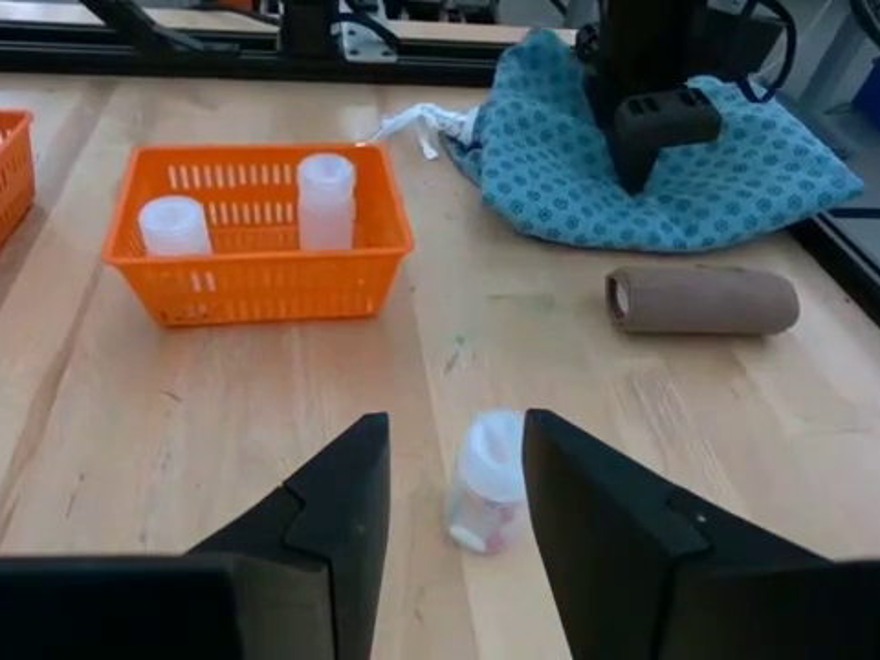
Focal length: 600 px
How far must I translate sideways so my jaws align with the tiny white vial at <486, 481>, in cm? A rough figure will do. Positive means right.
2

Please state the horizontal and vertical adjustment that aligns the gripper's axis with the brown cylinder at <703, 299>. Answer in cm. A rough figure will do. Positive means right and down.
16, 4

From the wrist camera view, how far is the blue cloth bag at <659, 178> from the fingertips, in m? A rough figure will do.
0.38

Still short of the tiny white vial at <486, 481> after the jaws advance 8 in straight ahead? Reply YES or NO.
NO

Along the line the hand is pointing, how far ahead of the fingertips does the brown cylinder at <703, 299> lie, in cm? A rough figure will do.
23

